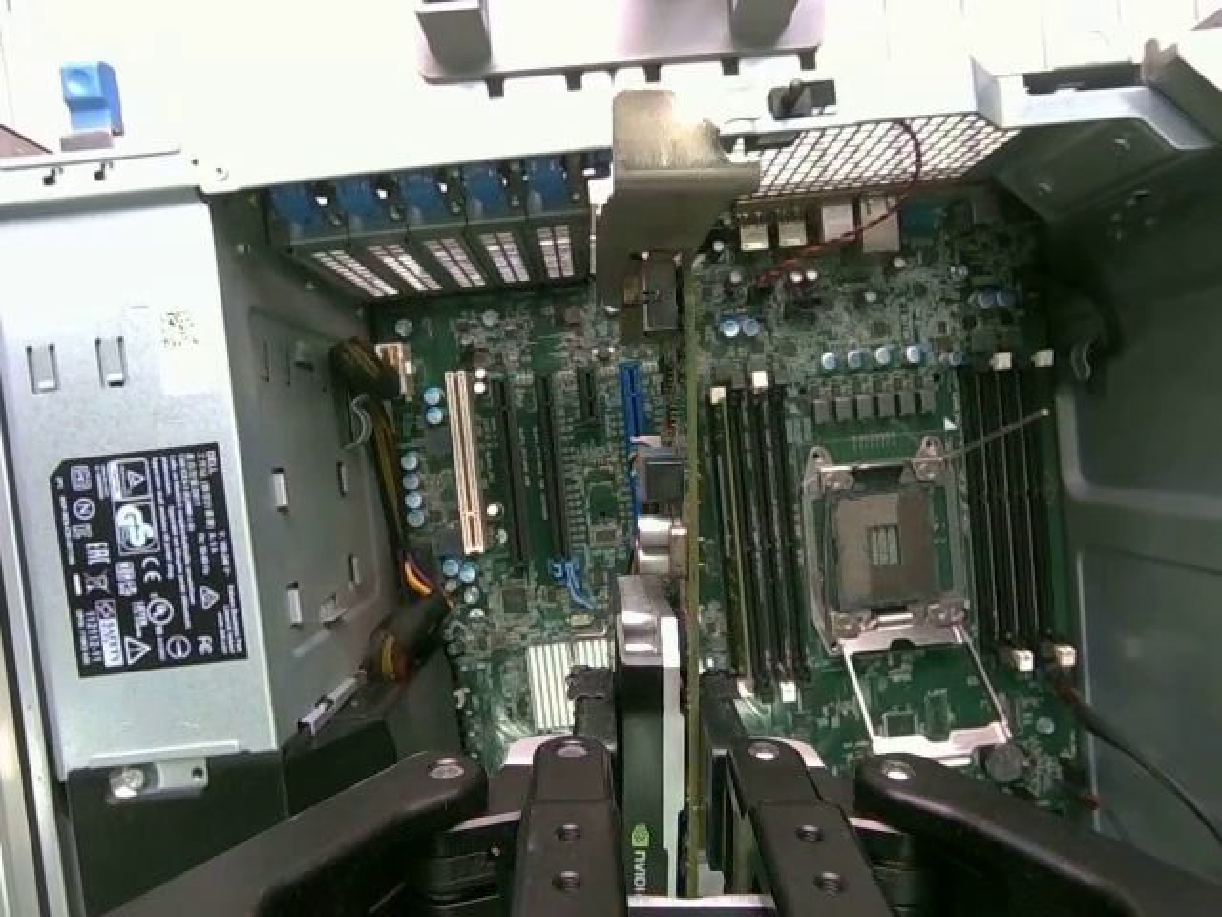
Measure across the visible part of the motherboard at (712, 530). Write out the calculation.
Physical size ≈ 30.8 cm
Opposite edges: (436, 559), (1057, 495)
Size in the image = √((1057 - 436)² + (559 - 495)²) = 624 px
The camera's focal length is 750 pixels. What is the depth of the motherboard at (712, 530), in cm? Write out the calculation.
Distance from the camera = focal length × physical size / size in the image = 750 × 30.8 / 624 = 37.0 cm
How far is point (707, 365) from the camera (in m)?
0.37
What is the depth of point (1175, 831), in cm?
32.0
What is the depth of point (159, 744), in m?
0.22
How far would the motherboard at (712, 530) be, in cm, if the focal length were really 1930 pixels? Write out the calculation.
Distance from the camera = focal length × physical size / size in the image = 1930 × 30.8 / 624 = 95.3 cm
